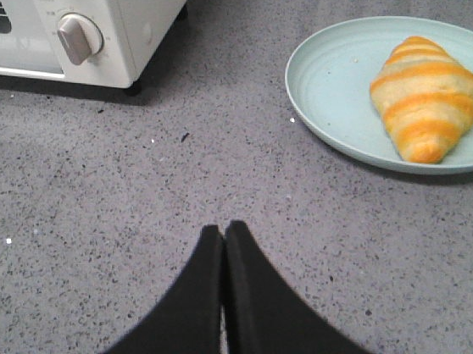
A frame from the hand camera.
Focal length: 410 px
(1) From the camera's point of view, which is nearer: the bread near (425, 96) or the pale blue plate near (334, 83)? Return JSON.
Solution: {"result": "bread"}
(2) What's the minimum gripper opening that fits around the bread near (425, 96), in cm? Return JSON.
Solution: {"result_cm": 7.9}
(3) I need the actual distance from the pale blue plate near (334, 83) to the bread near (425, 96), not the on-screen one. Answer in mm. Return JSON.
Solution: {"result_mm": 95}
